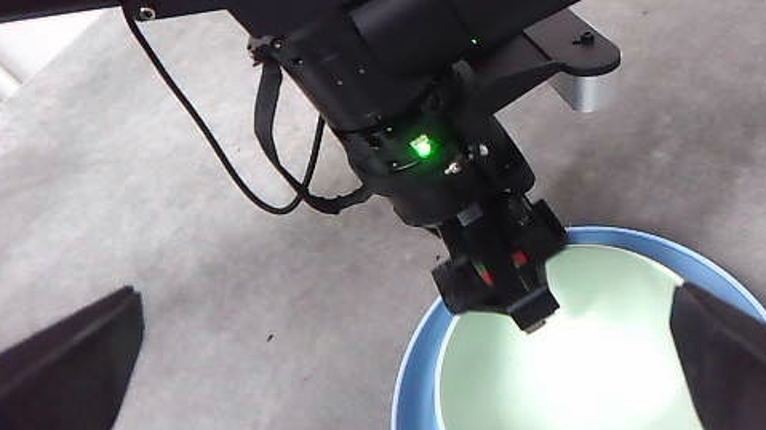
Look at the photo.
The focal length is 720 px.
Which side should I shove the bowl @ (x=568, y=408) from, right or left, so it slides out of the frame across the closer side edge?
left
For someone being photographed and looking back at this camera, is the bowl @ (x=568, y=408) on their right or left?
left
